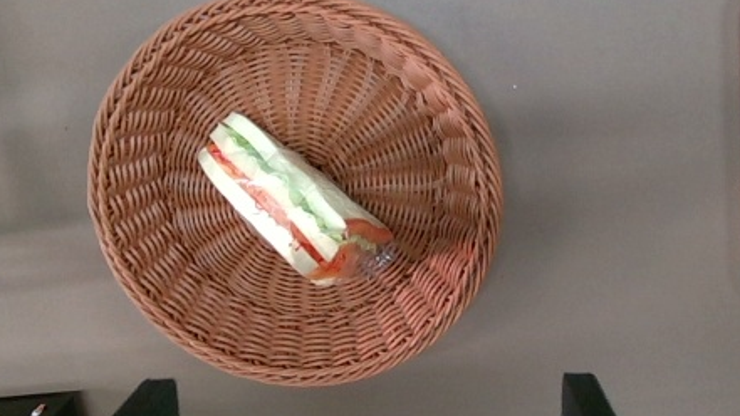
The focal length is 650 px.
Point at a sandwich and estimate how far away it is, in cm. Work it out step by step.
Pixel: (292, 202)
Endpoints: (265, 239), (319, 173)
Span in pixels = √((319 - 265)² + (239 - 173)²) = 85 px
Real span ≈ 5.5 cm
Distance from the camera = focal length × real span / span in pixels = 650 × 5.5 / 85 = 42.1 cm
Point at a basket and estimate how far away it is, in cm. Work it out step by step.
Pixel: (141, 272)
Endpoints: (88, 188), (500, 188)
Span in pixels = 500 - 88 = 412 px
Real span ≈ 29.6 cm
Distance from the camera = focal length × real span / span in pixels = 650 × 29.6 / 412 = 46.7 cm
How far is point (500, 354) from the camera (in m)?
0.544
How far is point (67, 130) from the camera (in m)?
0.518
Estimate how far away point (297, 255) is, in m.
0.408
